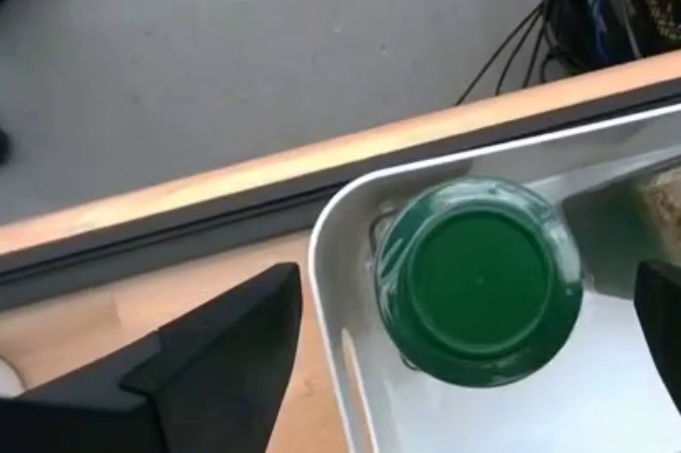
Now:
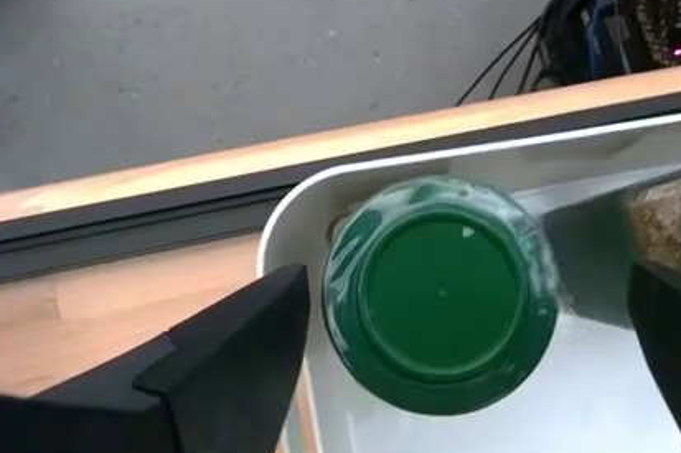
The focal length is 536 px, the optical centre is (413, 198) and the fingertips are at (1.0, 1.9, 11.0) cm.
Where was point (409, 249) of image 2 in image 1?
[449, 244]
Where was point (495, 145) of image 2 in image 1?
[514, 141]
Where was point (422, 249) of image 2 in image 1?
[460, 243]
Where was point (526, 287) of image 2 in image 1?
[553, 271]
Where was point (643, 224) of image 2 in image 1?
[656, 206]
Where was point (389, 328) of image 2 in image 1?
[436, 314]
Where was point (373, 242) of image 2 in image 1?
[417, 240]
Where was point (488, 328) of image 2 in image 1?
[522, 309]
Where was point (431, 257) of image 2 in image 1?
[468, 250]
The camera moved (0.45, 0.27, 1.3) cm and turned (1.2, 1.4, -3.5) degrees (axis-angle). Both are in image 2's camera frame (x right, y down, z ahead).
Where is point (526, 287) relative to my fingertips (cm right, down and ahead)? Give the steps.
Match in image 1: (553, 271)
Lens distortion: small
With the camera's turn undone = (553, 271) rotated by (-1.2, -1.4, 3.5) degrees = (534, 290)
Disparity in x = 534 − 526 = 8 px, too small to triangulate
Depth by eye ≈ 10.9 cm
Right of the camera = (x − centre x) × depth ÷ focal length = (526 − 413) × 10.9 ÷ 536 = 2.3 cm
Down from the camera = (y − centre y) × depth ÷ focal length = (287 − 198) × 10.9 ÷ 536 = 1.8 cm
Offset = (right, down, depth) − fingertips = (2.3, 1.8, 10.9) − (1.0, 1.9, 11.0) = (1.3, -0.1, -0.1) cm
Between the fingers? yes
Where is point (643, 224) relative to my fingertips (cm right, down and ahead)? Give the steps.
Match in image 1: (656, 206)
Lens distortion: small
With the camera's turn undone = (656, 206) rotated by (-1.2, -1.4, 3.5) degrees = (639, 231)
Disparity in y = 231 − 224 = 7 px, too small to triangulate
Depth by eye ≈ 13.5 cm
Right of the camera = (x − centre x) × depth ÷ focal length = (643 − 413) × 13.5 ÷ 536 = 5.8 cm
Down from the camera = (y − centre y) × depth ÷ focal length = (224 − 198) × 13.5 ÷ 536 = 0.7 cm
Offset = (right, down, depth) − fingertips = (5.8, 0.7, 13.5) − (1.0, 1.9, 11.0) = (4.8, -1.2, 2.5) cm
Between the fingers? no
